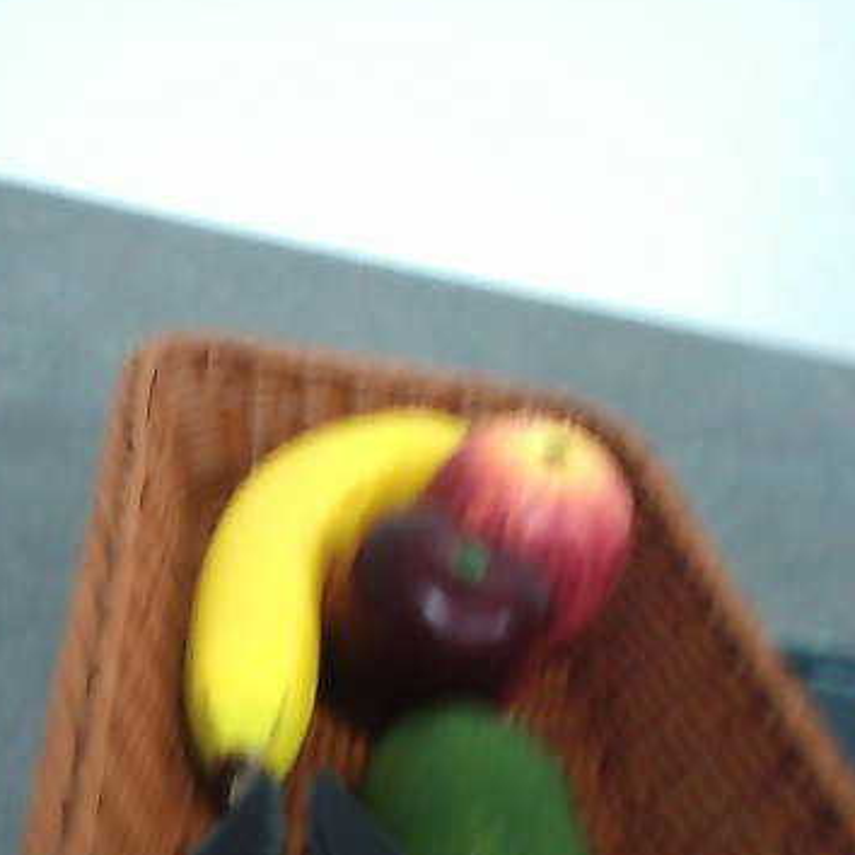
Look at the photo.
**Is the avocado beyond where the jaws end up after a 6.9 inches advance along their pointing direction?
Options: Yes | No**
No

**Is the pointing axis of your fingers within 2 inches of the avocado?
Options: Yes | No**
No

**Should the jaws be shifted right to match up with the brown wicker basket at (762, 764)?
Options: No | Yes**
Yes

**For the dark maroon fruit, what's the left/right correction for the gripper?
Options: 1.4 inches to the left | 1.4 inches to the right**
1.4 inches to the right

**How much left-right adjustment before the fingers are lined up with the yellow banana, in inches?**
0.2 inches to the left

**Fingertips to the red-orange apple, what's the distance?
Options: 8.9 inches | 15.4 inches**
8.9 inches

